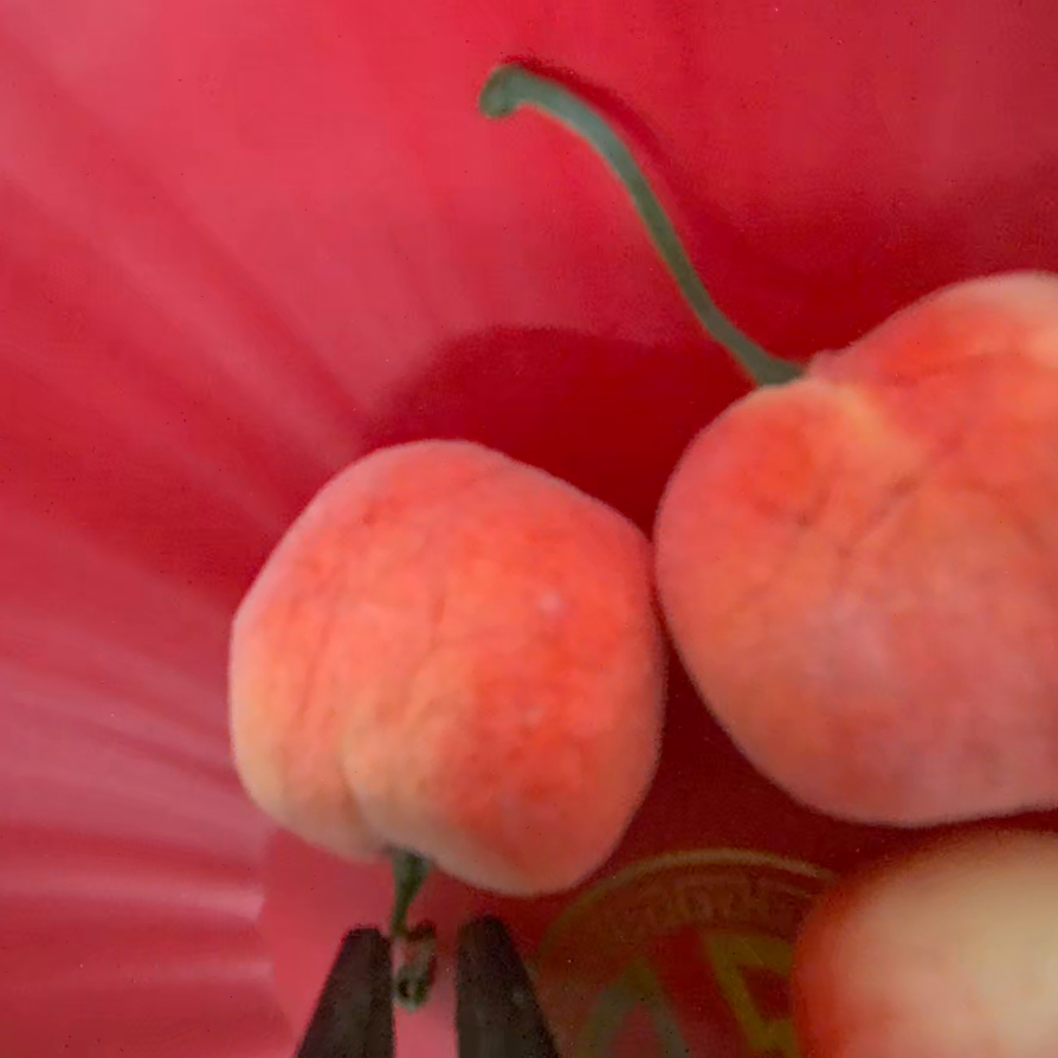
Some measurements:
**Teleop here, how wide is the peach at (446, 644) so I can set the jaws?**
3.9 cm.

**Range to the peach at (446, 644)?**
6.4 cm.

